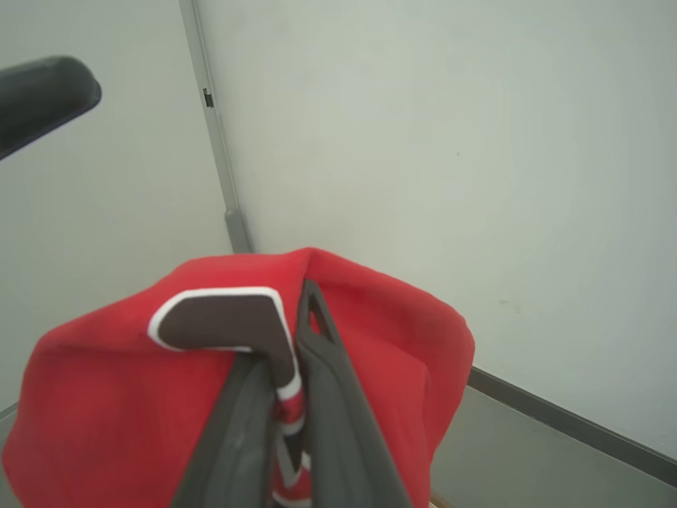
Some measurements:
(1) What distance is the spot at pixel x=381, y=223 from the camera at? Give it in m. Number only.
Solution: 0.645
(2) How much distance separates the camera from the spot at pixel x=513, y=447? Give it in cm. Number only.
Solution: 53.9
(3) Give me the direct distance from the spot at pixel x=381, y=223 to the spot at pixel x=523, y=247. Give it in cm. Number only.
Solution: 23.5
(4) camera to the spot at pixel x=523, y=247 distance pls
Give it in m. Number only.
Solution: 0.496
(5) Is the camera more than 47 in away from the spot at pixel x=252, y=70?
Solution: No.
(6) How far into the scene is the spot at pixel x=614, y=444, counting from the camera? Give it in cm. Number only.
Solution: 50.8
